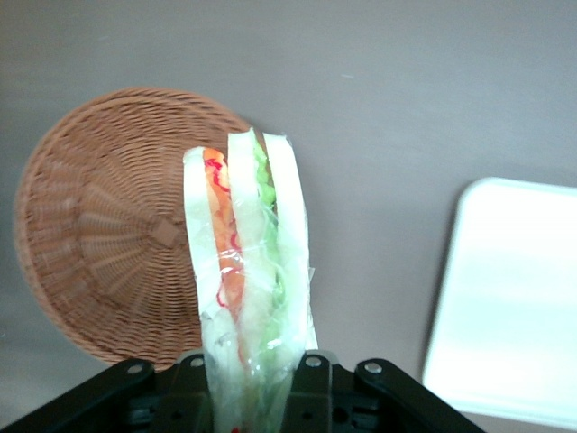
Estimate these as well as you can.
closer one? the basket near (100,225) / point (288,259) Point (288,259).
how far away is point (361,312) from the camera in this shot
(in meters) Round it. Around 0.40 meters.
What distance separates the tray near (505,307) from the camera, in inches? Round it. Around 15 inches.
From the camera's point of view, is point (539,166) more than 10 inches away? Yes.
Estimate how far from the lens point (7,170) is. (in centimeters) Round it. Around 40 centimeters.
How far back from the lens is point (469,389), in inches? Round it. Around 16 inches.
